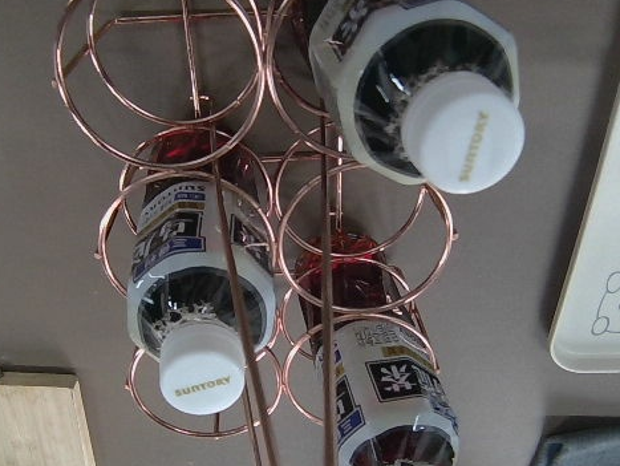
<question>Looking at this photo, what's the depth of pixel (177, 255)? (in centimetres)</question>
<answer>25.7 centimetres</answer>
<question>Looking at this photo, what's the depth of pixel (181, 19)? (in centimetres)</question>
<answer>35.5 centimetres</answer>
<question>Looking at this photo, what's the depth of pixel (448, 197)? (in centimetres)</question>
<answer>42.3 centimetres</answer>
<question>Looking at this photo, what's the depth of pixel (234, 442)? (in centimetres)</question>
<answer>54.1 centimetres</answer>
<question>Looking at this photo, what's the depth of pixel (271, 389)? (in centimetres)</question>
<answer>50.8 centimetres</answer>
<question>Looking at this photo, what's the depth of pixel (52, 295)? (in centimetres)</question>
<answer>44.9 centimetres</answer>
